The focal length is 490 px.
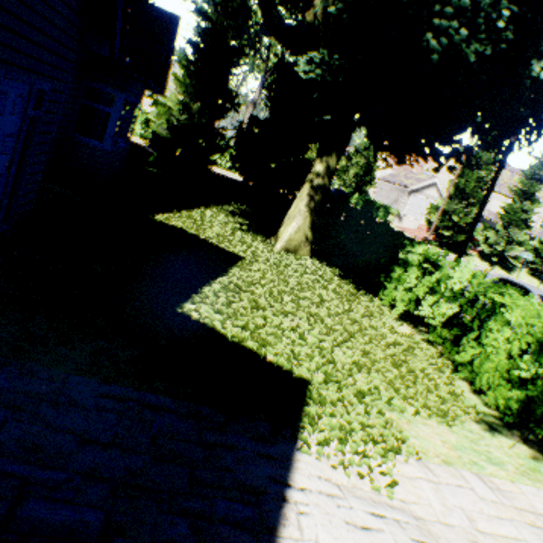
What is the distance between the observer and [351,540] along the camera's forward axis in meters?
3.71

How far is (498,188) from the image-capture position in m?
61.3

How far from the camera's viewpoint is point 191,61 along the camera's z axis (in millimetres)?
19496

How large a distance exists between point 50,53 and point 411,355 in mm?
7473

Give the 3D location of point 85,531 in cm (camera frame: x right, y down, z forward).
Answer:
(-110, 156, 298)

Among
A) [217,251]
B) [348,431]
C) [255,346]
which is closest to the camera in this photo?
[348,431]

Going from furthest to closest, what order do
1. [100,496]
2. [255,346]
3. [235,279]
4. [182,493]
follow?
[235,279] > [255,346] > [182,493] > [100,496]

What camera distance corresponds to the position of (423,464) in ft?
17.1

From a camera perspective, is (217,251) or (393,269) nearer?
(217,251)

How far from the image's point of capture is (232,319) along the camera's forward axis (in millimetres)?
7216

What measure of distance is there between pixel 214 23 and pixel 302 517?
1900cm

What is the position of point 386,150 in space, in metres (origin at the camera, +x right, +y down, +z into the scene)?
(4.01, -4.16, 16.55)

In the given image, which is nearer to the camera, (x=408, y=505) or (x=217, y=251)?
(x=408, y=505)

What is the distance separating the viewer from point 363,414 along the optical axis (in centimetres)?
571

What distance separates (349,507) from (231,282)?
17.7ft

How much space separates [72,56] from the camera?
7.68 m

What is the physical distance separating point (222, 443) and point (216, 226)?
10044mm

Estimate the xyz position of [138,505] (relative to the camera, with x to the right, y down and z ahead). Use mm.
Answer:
(-875, 1564, 3311)

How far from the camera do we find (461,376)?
843 centimetres

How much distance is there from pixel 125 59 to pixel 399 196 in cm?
5667

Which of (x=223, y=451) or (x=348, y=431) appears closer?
(x=223, y=451)

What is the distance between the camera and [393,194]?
63288mm

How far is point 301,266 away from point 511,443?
7002 millimetres
